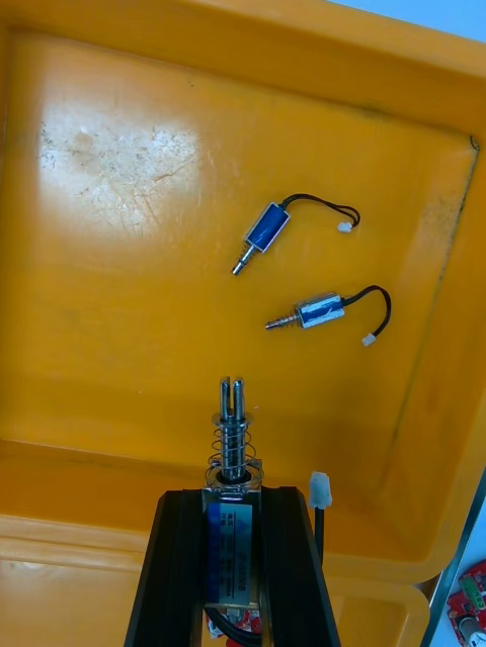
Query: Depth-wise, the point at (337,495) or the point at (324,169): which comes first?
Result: the point at (324,169)
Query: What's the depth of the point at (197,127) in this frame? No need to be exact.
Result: 251 millimetres
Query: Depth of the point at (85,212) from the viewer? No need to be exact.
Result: 257 millimetres
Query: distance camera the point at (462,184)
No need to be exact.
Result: 268 millimetres
